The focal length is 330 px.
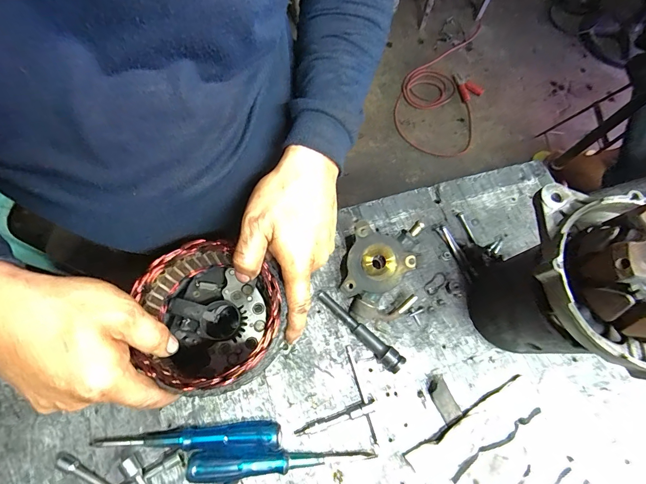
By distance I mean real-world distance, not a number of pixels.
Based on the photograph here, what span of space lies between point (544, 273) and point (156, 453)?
17.03 inches

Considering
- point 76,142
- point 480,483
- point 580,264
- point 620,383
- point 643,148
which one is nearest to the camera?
point 76,142

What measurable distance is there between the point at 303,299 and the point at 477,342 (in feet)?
0.841

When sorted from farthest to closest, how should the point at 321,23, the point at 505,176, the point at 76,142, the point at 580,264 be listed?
the point at 505,176 > the point at 321,23 > the point at 580,264 > the point at 76,142

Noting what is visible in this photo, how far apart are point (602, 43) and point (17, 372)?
93.96 inches

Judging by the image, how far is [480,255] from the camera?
0.444 metres

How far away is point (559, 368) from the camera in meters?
0.411

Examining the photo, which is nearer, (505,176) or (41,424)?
(41,424)

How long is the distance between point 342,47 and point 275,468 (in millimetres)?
422

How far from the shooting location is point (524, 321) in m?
0.329

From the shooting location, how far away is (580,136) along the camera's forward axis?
1.443 meters

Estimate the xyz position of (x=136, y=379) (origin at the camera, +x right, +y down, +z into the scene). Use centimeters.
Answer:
(-13.8, 10.1, 24.4)

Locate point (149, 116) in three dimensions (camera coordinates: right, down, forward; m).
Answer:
(-0.122, -0.088, 0.233)

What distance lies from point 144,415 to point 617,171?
4.751 ft

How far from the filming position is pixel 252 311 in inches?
13.84

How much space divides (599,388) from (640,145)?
92.3 cm

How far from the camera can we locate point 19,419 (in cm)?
37.0

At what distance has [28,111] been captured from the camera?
0.660 ft

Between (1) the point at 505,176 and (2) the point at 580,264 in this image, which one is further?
(1) the point at 505,176

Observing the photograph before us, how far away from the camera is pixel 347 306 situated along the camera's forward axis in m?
0.425

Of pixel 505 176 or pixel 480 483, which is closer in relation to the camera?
pixel 480 483

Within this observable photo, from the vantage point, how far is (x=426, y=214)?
46.8 centimetres

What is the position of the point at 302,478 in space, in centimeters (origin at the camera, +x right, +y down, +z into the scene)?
(-2.3, 25.7, 36.1)
